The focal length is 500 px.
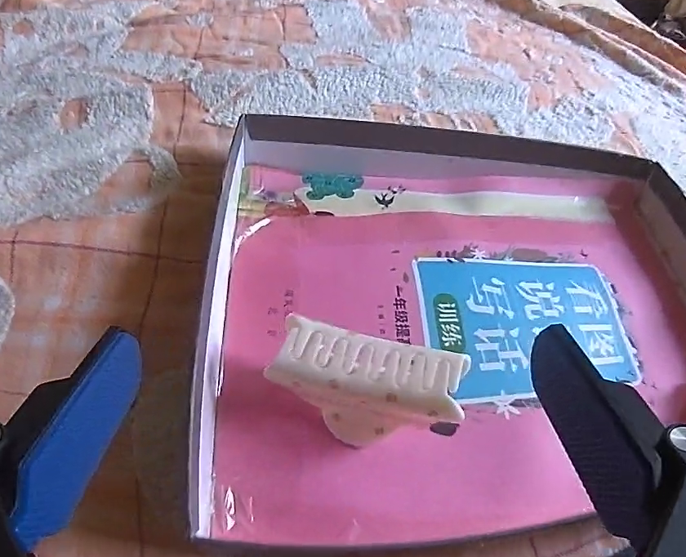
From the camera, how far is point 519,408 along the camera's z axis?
21.9 cm

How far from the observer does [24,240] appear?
225mm

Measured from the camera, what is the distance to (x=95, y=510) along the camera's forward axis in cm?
16.4

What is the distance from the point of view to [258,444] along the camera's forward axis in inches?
7.69

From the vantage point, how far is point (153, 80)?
1.115ft

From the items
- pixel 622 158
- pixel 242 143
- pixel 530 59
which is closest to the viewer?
pixel 242 143

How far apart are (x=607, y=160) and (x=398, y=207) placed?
6.37 inches

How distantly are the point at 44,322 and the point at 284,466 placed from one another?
128 mm

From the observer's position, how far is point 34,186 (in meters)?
0.255

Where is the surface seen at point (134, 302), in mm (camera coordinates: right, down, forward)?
(-98, 14, 224)

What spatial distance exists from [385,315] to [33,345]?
16.8cm

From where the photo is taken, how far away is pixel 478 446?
0.679 ft

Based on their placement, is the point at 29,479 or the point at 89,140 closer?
the point at 29,479

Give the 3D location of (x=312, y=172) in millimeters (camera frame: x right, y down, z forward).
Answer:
(-19, -64, 302)

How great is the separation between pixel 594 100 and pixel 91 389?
506mm

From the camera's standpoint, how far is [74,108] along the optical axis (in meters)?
0.307

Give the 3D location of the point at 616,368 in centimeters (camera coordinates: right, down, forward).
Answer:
(14.6, 5.3, 24.1)

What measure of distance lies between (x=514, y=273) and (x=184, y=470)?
0.196 metres

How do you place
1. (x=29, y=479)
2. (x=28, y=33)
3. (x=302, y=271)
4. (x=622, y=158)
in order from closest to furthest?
(x=29, y=479), (x=302, y=271), (x=622, y=158), (x=28, y=33)

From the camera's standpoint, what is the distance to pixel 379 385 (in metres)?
0.180

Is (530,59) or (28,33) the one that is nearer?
(28,33)

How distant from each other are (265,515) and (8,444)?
129 mm

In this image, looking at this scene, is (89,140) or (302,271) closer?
(302,271)
